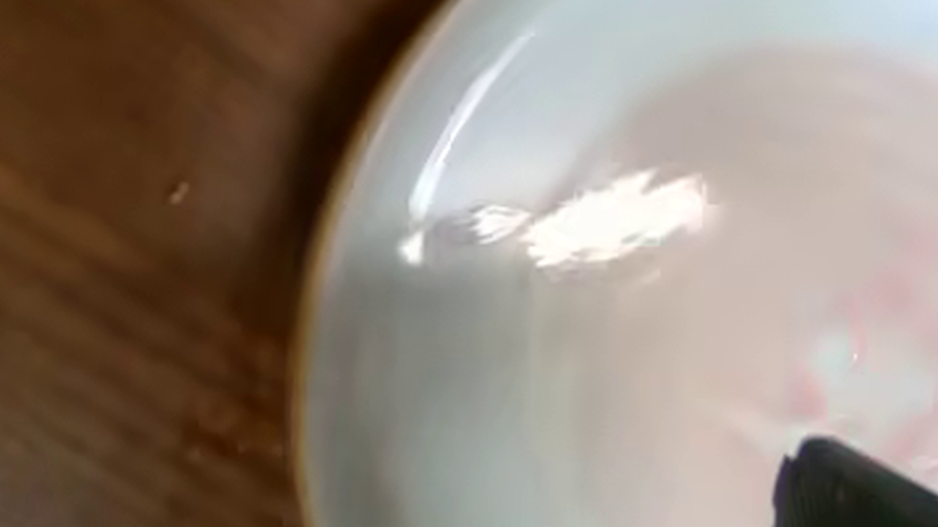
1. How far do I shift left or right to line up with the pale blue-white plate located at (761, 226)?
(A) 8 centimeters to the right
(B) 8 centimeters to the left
(A)
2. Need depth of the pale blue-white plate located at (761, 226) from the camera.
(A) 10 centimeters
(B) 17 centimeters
(B)
